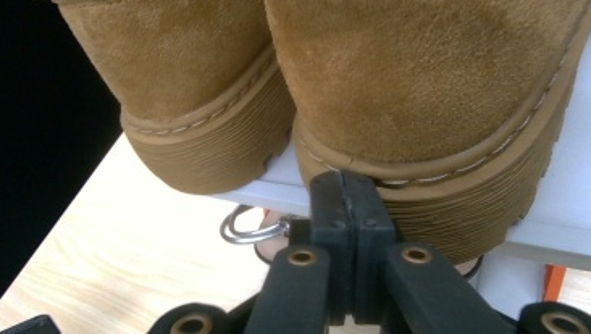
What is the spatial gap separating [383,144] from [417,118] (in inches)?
0.63

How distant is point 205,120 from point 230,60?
28mm

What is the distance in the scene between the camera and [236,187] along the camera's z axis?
18.3cm

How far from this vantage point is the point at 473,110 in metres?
0.099

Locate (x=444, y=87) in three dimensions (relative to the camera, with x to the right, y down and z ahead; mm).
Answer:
(41, -22, 96)

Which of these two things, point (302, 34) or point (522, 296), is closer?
point (302, 34)

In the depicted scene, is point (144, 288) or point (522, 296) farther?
point (144, 288)

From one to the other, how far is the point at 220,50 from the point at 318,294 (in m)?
0.114

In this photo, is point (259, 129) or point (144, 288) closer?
point (259, 129)

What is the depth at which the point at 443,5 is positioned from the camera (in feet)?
0.268

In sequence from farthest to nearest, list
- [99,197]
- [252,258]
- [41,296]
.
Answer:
[99,197] > [41,296] > [252,258]

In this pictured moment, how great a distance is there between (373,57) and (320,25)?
1.7 centimetres

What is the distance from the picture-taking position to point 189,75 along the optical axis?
0.481 feet

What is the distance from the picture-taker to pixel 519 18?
82 mm

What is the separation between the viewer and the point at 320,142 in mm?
136

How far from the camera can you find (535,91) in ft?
0.328

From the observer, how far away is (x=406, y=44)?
91 millimetres

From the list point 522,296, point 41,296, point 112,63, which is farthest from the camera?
point 41,296

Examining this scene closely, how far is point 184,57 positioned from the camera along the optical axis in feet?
0.465

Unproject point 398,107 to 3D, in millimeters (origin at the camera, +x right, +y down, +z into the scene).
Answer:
(31, -18, 104)

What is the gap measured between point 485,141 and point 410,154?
0.022 meters

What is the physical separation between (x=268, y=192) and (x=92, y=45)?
0.315ft

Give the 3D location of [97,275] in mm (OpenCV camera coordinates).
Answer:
(-237, 130, 423)
